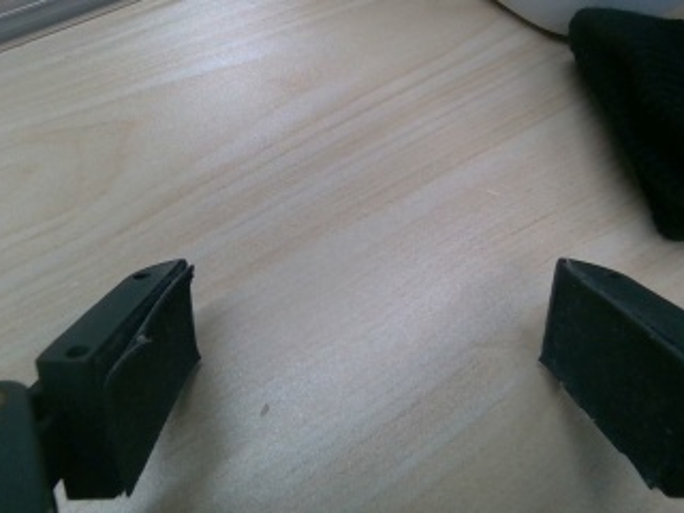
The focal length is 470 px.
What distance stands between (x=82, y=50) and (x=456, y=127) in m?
0.123

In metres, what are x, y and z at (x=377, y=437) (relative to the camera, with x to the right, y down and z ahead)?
(0.007, 0.038, 0.097)

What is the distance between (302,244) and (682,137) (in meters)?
0.105

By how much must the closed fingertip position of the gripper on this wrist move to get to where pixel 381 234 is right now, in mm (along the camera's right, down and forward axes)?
(5, -13, 7)

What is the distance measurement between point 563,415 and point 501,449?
0.016 meters

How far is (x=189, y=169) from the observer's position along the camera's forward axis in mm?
127

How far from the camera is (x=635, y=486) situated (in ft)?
0.311

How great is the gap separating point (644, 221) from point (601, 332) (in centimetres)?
6.5

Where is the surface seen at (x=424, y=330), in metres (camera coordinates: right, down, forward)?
(0.019, 0.017, 0.108)

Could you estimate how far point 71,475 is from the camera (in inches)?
2.35

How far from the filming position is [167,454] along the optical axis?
94mm

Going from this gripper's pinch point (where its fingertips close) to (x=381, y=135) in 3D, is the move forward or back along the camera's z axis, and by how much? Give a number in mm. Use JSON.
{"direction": "forward", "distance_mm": 22}

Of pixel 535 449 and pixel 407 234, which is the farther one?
pixel 407 234

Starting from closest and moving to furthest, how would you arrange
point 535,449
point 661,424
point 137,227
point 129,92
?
point 661,424 → point 535,449 → point 137,227 → point 129,92

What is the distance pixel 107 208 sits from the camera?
120 mm

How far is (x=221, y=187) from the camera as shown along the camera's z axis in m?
0.125

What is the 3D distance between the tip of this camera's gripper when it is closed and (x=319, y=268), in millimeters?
12

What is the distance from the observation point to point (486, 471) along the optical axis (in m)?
0.095

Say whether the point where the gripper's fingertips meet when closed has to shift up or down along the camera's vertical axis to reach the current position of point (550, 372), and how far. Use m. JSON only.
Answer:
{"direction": "down", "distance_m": 0.018}

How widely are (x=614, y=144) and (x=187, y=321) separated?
129mm

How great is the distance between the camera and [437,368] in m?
0.105

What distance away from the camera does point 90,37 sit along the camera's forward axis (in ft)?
0.495

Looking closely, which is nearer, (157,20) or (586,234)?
(586,234)

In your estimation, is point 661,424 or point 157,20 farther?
point 157,20

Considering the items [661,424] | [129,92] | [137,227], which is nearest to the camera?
[661,424]

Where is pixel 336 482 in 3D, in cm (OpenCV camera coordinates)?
(-0.1, 4.5, 9.3)

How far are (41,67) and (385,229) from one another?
12.2 centimetres
